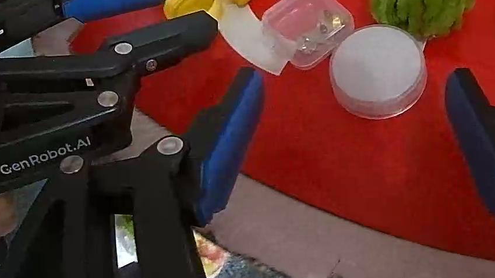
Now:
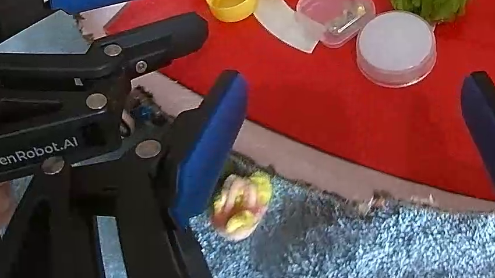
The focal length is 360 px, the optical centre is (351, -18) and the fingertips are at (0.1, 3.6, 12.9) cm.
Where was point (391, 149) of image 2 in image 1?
[369, 196]
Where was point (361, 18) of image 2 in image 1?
[337, 34]
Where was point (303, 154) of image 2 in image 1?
[266, 198]
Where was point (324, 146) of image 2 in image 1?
[291, 189]
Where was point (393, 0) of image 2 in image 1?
[375, 12]
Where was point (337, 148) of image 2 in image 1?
[305, 193]
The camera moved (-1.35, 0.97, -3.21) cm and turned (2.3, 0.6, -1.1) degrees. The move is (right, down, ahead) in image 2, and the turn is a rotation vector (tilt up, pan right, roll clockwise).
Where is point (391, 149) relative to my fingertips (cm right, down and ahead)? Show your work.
Match in image 1: (369, 196)
Lens distortion: too large to triangulate
Depth by eye: about 14.4 cm
Right of the camera: about 1.7 cm
Down from the camera: about 7.2 cm
From the fingertips = (right, down, depth) - fingertips = (1.7, 7.2, 14.4) - (0.1, 3.6, 12.9) = (1.6, 3.6, 1.5) cm
If I closed now, would that point be between the fingertips? no
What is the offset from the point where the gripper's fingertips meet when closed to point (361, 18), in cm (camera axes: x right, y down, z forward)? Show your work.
Match in image 1: (337, 34)
Lens distortion: small
Corrected for the turn = (337, 34) rotated by (-2.3, -0.6, 1.1) degrees = (332, 49)
Shift in y = 49 - 18 = 31 px
Pixels from centre = 49 - (-18) = 67 px
Depth = (focal length * move down - pixels from centre * move ahead) / shift = (360 * 0.97 - 67 * (-3.21)) / 31 = (349.2 - (-215.07)) / 31 = 564.27 / 31 = 18.2 cm
Right of the camera = (x - centre x) * depth / focal length = (361 - 351) * 18.2 / 360 = 0.5 cm
Down from the camera = (y - centre y) * depth / focal length = (18 - (-18)) * 18.2 / 360 = 1.8 cm
From the fingertips = (right, down, depth) - fingertips = (0.5, 1.8, 18.2) - (0.1, 3.6, 12.9) = (0.4, -1.8, 5.3) cm
If I closed now, would that point be between the fingertips? no
